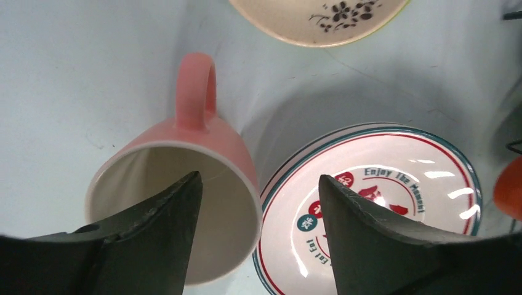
the plate at pixel (x=396, y=163) approach-axis distance ahead of gripper: 4.8 cm
the plate at pixel (x=396, y=163) lateral position vs fingertips: 11.4 cm right
